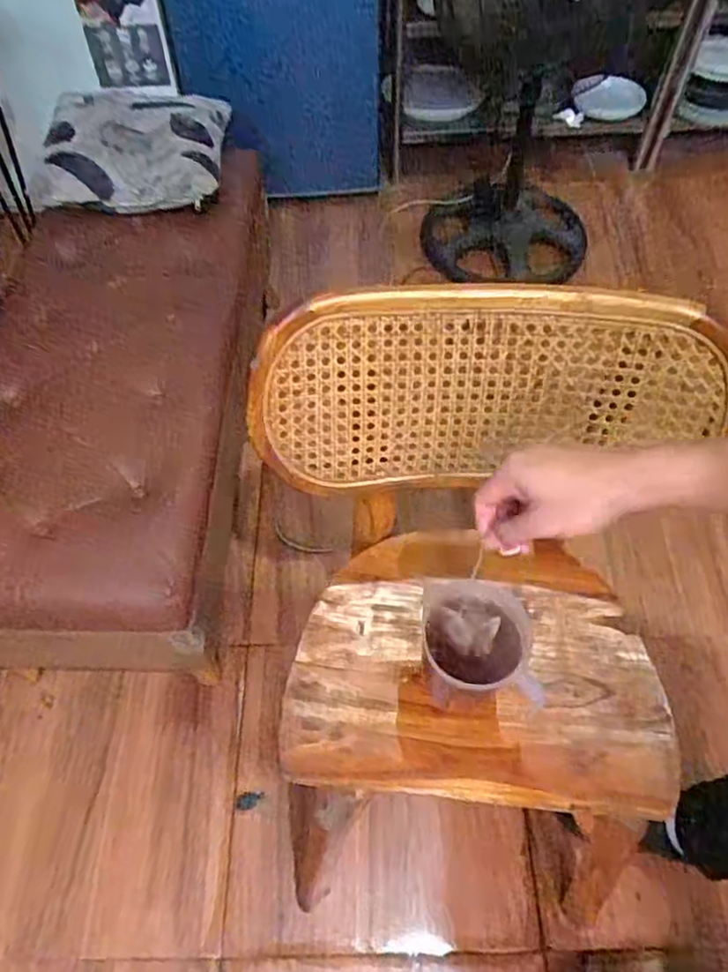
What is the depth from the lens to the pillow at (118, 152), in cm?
135.7
